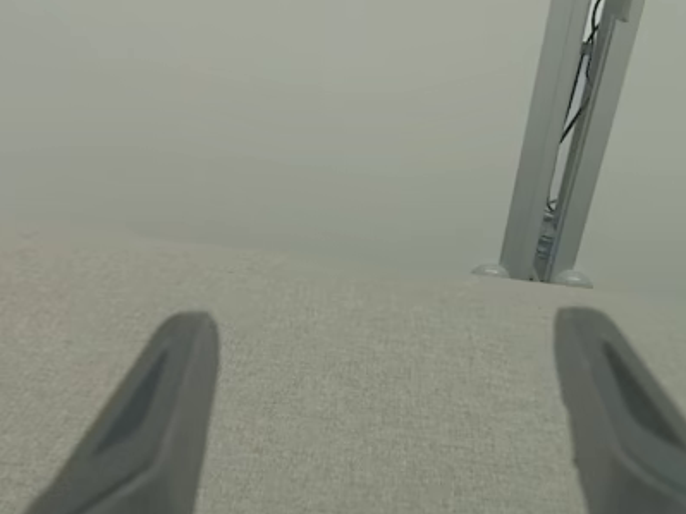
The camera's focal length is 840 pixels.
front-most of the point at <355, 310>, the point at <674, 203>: the point at <355, 310>
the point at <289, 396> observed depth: 34cm
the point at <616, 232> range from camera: 75cm
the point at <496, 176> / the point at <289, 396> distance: 44cm
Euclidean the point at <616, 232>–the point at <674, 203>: 6cm
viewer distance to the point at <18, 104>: 76cm
